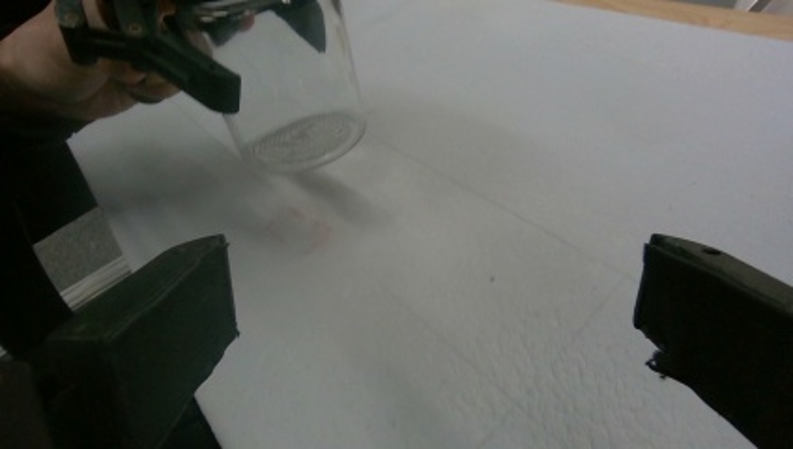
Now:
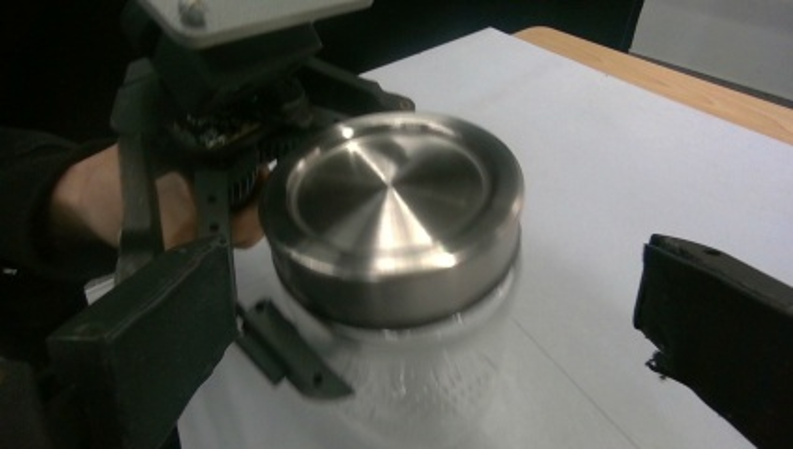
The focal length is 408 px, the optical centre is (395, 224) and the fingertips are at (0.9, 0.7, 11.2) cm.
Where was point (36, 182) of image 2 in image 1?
out of view
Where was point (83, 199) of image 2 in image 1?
[15, 54]
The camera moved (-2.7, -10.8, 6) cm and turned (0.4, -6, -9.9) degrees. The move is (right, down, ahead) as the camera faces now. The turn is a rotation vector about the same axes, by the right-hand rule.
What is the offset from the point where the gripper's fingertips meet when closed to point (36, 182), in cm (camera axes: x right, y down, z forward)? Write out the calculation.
Same point in image 1: out of view, so can't triangulate
Estimated depth: about 19.5 cm
Right of the camera: about -17.4 cm
Down from the camera: about -2.0 cm
Offset = (right, down, depth) - fingertips = (-17.4, -2.0, 19.5) - (0.9, 0.7, 11.2) = (-18.3, -2.7, 8.3) cm
If I closed now, would that point be between the fingertips? no
